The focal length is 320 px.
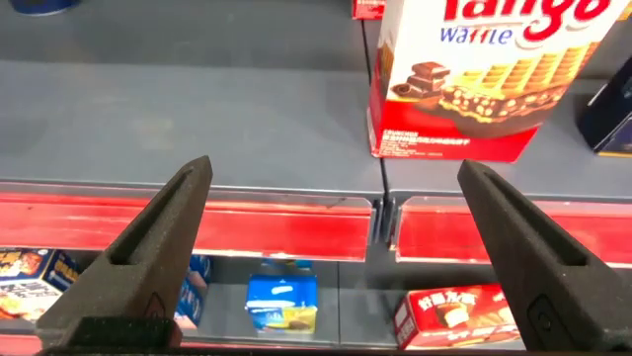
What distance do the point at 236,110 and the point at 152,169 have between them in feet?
0.260

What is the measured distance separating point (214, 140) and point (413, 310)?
1.289ft

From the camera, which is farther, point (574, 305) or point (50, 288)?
point (50, 288)

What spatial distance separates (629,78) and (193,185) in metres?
0.281

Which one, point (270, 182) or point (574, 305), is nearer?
point (574, 305)

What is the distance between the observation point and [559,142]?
0.245 metres

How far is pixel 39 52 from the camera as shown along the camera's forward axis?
30.8 centimetres

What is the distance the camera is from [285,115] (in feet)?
0.854

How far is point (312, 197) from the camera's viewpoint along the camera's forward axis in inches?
8.43

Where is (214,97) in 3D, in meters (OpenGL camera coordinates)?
(-0.084, 0.068, -0.273)

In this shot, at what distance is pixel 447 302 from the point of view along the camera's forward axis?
480 millimetres

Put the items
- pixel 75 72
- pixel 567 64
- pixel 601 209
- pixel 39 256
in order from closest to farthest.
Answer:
pixel 567 64
pixel 601 209
pixel 75 72
pixel 39 256

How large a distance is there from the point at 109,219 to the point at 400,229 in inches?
7.94

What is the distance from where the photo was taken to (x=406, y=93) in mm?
191

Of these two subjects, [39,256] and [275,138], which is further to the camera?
[39,256]

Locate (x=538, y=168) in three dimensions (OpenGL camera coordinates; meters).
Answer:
(0.161, 0.006, -0.230)

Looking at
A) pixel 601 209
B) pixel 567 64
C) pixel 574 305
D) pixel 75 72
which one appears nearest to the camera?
pixel 574 305

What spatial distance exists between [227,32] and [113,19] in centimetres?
13.1

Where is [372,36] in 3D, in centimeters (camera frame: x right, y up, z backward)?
(6.2, 15.0, -34.1)

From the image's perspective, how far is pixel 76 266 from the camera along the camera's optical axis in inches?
20.19

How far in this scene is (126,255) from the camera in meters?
0.079

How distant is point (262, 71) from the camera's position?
11.58 inches

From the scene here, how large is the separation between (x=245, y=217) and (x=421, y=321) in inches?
14.39
